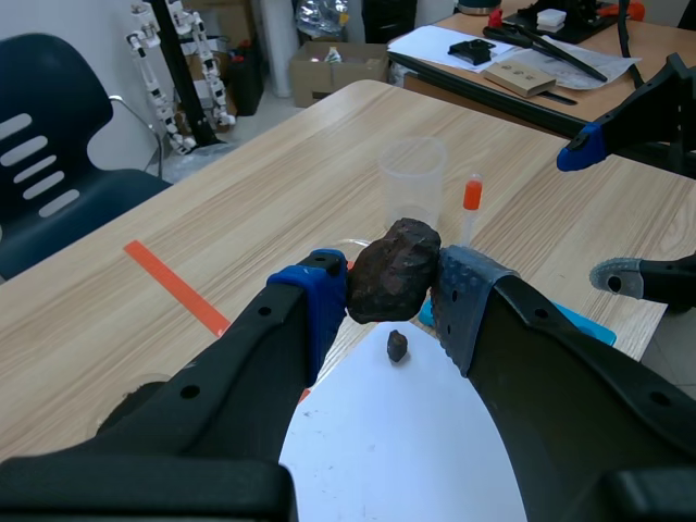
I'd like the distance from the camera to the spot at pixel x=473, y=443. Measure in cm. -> 34.4
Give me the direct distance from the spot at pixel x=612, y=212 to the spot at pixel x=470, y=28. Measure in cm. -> 62.6
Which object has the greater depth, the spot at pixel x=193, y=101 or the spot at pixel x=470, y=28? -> spot at pixel x=193, y=101
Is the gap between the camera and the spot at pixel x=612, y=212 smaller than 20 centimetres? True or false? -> false
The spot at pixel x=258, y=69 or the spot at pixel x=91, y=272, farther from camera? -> spot at pixel x=258, y=69
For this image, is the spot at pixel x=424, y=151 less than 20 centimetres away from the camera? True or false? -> false
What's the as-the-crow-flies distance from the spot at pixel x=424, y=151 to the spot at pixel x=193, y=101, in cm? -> 148.8
